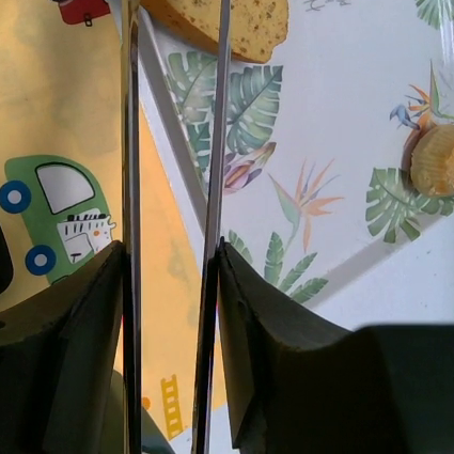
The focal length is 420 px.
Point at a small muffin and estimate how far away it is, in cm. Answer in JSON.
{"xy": [447, 159], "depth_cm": 35.0}
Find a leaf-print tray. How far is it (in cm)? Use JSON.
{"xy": [359, 80], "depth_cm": 33.7}
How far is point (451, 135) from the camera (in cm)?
35.8
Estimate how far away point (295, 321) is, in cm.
7.9
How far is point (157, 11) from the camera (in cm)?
23.4
